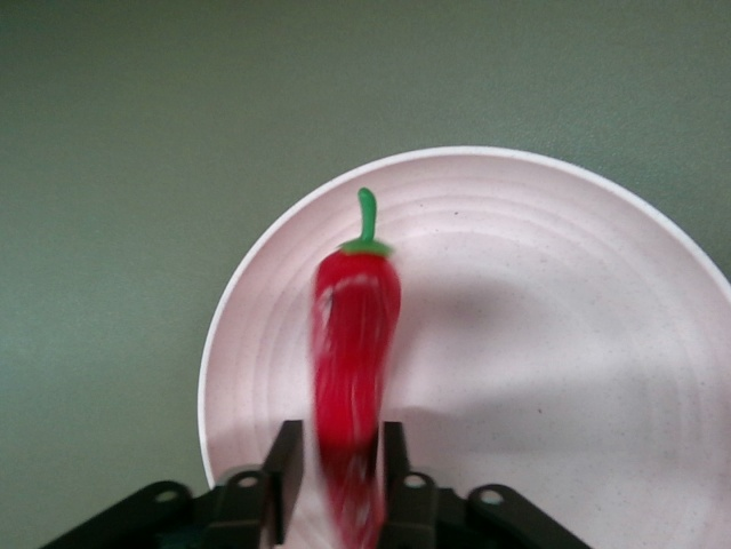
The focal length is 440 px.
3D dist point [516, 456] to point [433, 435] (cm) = 3
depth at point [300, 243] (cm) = 17
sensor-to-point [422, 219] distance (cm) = 17
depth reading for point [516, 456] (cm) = 17
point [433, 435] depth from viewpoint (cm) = 18
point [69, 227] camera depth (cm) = 22
